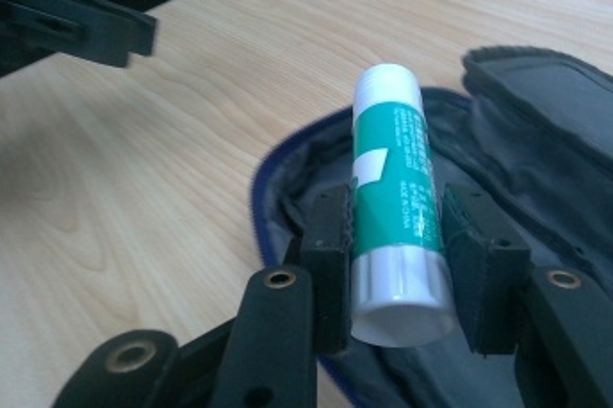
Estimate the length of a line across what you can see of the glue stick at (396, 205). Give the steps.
Real span ≈ 1.9 cm
Edges: (353, 205), (435, 205)
Span in pixels = 435 - 353 = 82 px
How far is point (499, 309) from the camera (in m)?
0.072
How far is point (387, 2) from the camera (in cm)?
35.4
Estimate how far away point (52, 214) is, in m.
0.228
